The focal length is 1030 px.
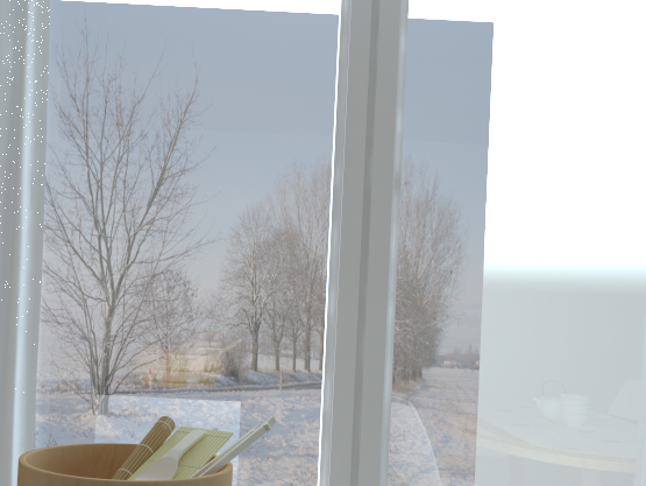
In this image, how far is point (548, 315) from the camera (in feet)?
10.7

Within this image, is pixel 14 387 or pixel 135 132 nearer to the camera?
pixel 14 387

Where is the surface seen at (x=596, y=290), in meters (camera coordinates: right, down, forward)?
(0.84, 0.15, 3.29)

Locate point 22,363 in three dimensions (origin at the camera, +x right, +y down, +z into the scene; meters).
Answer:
(-0.88, 0.35, 2.96)

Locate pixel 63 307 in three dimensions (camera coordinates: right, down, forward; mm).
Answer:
(-800, 197, 3120)

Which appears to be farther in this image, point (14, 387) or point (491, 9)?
point (491, 9)

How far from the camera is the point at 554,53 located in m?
3.31

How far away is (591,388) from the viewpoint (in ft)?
10.8

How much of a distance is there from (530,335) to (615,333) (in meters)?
0.27

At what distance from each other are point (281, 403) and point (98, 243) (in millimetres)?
752

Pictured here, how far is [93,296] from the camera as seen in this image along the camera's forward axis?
3.13m

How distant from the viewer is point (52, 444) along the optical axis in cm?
310

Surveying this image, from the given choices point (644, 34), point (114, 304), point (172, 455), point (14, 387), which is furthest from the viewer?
point (644, 34)

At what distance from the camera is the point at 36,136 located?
9.89 ft

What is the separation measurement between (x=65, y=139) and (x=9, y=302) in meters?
0.55

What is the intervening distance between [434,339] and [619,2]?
1204 mm

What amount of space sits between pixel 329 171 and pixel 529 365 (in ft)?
2.82

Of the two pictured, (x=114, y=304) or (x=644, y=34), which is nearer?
(x=114, y=304)

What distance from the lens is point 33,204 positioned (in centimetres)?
300

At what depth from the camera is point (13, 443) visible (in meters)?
2.91

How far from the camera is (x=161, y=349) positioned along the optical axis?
315cm

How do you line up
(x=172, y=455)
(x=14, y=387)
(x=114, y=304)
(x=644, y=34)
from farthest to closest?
(x=644, y=34) > (x=114, y=304) > (x=14, y=387) > (x=172, y=455)

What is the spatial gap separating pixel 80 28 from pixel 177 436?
165cm
